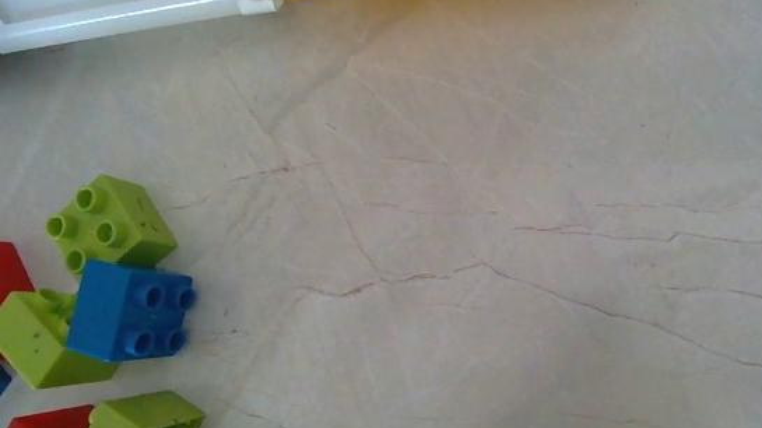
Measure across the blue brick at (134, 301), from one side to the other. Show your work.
Real size ≈ 3.1 cm
Edge pixels: (122, 359), (141, 269)
Size in the image = √((141 - 122)² + (359 - 269)²) = 92 px
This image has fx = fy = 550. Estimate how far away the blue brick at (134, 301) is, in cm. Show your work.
Distance = focal length · real size / size in the image = 550 · 3.1 / 92 = 18.5 cm
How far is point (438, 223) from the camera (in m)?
0.189
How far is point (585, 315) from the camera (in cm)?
17.5
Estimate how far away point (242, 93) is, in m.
0.211
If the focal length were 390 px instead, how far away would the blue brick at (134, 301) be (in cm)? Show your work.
Distance = focal length · real size / size in the image = 390 · 3.1 / 92 = 13.1 cm
